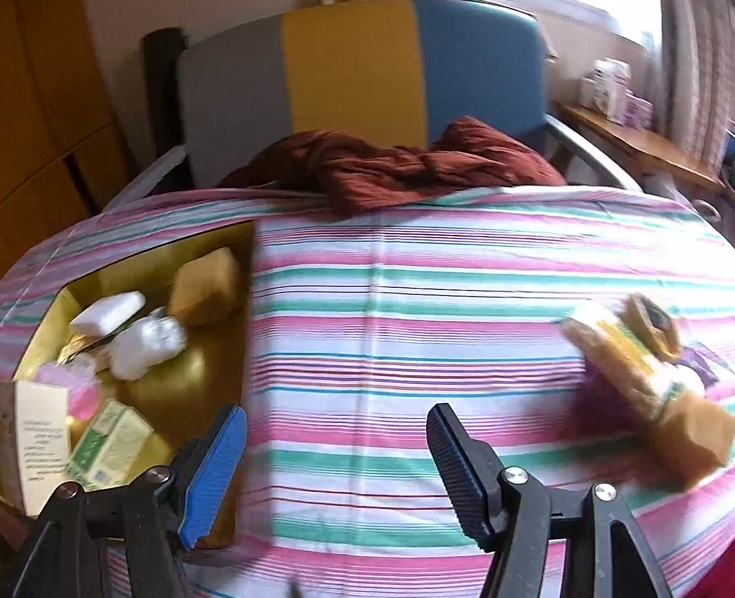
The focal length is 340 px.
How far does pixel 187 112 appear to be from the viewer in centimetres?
85.1

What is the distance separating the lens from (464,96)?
31.17 inches

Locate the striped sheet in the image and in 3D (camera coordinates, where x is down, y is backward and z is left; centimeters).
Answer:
(397, 285), at (-1.3, -30.9, -2.8)

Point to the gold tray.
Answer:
[224,399]

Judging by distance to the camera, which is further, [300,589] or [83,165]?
[83,165]

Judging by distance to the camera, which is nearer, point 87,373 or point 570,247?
point 87,373

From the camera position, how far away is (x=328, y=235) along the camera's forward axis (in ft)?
1.219

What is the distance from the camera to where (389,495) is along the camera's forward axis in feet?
0.566

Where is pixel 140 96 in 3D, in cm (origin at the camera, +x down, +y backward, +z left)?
(-90.0, -99.9, 94.0)

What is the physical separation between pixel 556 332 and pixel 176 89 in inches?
50.17

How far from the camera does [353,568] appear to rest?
0.139 m

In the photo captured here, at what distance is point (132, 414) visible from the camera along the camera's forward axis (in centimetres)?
18.0

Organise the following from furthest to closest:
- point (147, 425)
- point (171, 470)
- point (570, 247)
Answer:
point (570, 247) → point (147, 425) → point (171, 470)

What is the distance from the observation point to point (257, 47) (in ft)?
2.452

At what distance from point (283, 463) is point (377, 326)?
0.132 metres

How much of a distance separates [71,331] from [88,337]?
0.243 ft

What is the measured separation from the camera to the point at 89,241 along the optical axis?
48.1 centimetres

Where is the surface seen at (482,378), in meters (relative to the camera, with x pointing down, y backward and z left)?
(0.057, -0.233, -0.086)

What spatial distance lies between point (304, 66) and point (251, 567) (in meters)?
1.042
